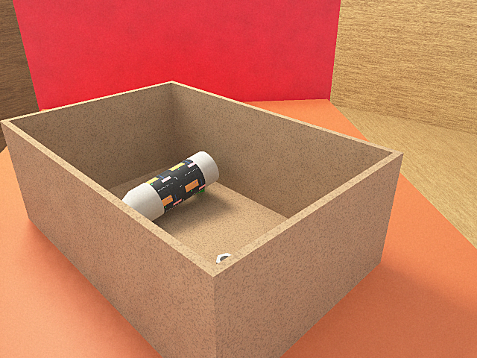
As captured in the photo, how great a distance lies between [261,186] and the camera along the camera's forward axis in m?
0.887

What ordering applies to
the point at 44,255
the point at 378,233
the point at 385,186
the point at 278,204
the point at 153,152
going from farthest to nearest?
the point at 153,152
the point at 278,204
the point at 44,255
the point at 378,233
the point at 385,186

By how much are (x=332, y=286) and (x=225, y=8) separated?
110.5cm

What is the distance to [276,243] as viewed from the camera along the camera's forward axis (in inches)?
17.77

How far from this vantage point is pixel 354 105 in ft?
14.313

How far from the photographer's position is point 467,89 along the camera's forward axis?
3658 millimetres

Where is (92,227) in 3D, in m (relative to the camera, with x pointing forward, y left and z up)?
(0.590, 0.212, -0.071)

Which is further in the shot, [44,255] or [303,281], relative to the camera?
[44,255]

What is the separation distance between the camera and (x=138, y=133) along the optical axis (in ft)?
3.205

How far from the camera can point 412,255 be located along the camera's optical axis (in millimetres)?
759

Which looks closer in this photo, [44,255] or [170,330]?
[170,330]

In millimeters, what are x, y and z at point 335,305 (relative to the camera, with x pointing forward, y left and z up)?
(650, -156, -202)

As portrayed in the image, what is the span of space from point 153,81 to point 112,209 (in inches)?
42.16

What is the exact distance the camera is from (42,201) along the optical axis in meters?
0.742

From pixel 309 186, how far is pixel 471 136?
357.8 cm

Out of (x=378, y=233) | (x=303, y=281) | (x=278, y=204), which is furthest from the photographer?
(x=278, y=204)

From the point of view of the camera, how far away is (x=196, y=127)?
98.5 cm

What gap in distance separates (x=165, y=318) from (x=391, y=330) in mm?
338

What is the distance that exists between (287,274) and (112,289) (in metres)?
0.285

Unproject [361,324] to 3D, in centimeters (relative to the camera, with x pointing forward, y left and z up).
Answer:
(61.5, -18.7, -22.1)

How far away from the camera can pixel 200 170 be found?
866mm

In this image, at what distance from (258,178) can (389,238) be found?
29.2 centimetres

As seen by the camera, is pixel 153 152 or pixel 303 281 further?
pixel 153 152
